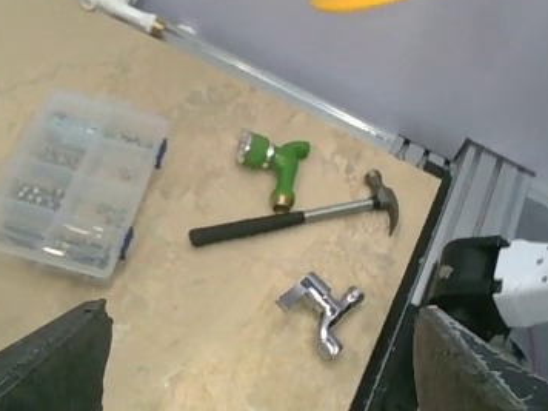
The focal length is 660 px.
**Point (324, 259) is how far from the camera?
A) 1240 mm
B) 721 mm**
B

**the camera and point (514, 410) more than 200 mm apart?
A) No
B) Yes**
A

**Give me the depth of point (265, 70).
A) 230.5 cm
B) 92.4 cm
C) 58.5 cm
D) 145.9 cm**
B

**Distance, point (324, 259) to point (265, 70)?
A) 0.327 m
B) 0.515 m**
A

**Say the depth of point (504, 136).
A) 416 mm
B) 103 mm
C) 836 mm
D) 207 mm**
C

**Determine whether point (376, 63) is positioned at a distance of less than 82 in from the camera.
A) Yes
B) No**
A

